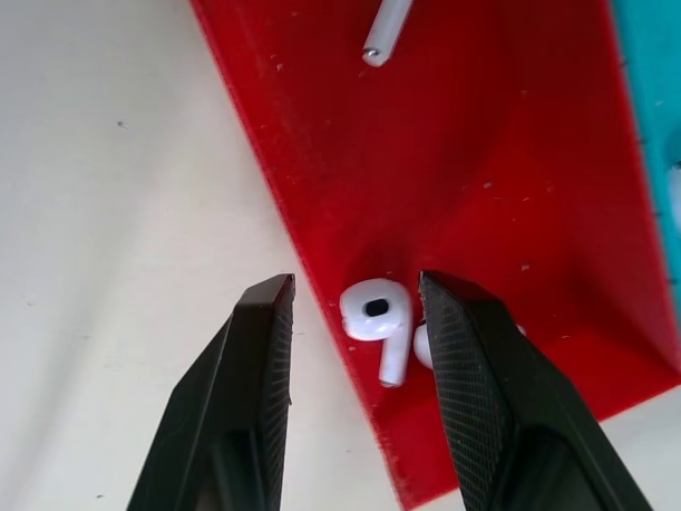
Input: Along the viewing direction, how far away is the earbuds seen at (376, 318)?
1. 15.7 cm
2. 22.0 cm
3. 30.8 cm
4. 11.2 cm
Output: 4. 11.2 cm
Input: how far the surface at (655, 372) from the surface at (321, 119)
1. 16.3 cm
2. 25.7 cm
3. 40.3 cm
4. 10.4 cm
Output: 4. 10.4 cm
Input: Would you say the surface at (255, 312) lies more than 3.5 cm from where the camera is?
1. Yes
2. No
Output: 1. Yes
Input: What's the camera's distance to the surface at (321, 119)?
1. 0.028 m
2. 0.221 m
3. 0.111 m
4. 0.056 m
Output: 3. 0.111 m
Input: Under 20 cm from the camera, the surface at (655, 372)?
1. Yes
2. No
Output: 1. Yes
